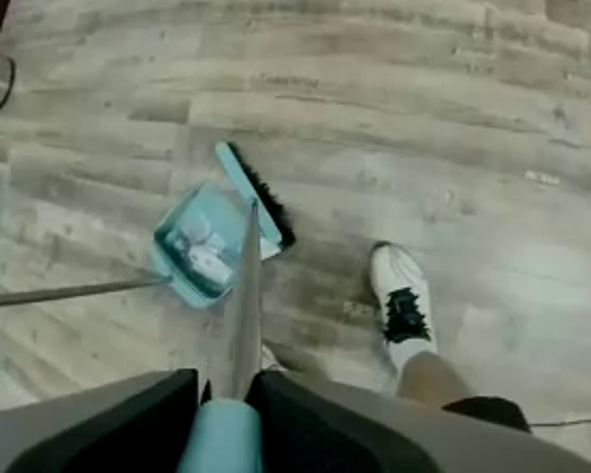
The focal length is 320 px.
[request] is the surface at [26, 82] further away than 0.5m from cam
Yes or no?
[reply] Yes
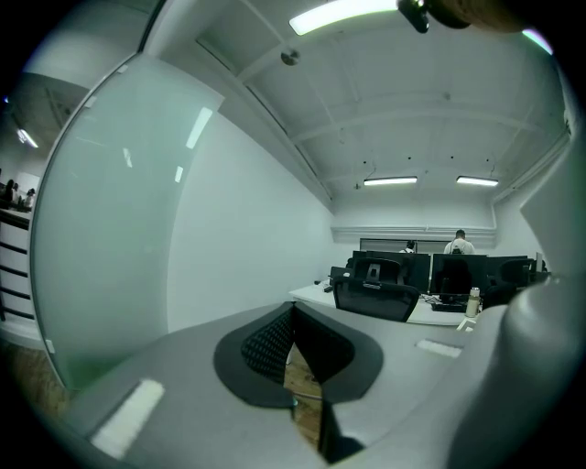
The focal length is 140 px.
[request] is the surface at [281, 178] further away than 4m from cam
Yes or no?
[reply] No
